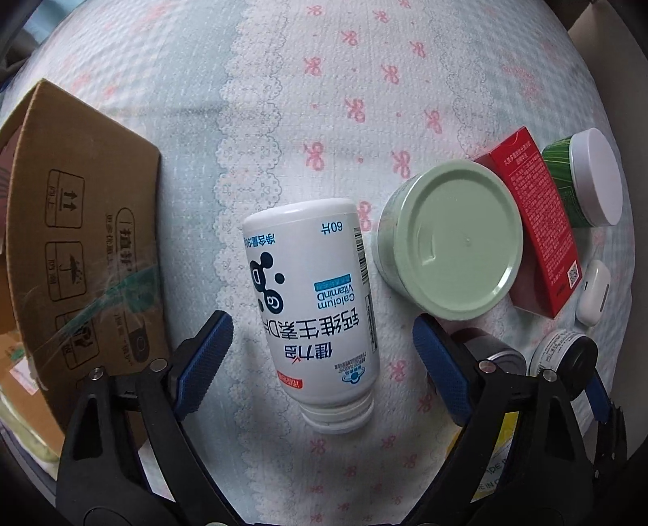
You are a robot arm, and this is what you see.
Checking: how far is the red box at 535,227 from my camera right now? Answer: 9.0 cm
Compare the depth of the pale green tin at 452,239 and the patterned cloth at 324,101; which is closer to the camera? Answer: the pale green tin
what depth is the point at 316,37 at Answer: 12.0 cm
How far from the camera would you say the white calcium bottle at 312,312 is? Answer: 8.3 cm
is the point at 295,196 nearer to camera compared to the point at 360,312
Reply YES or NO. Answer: NO
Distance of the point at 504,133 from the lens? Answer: 12.4 cm
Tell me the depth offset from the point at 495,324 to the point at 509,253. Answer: -4.0 cm
